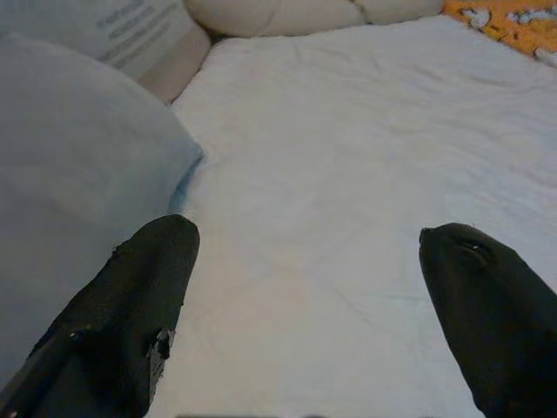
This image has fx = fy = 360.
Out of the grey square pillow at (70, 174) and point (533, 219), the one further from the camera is point (533, 219).
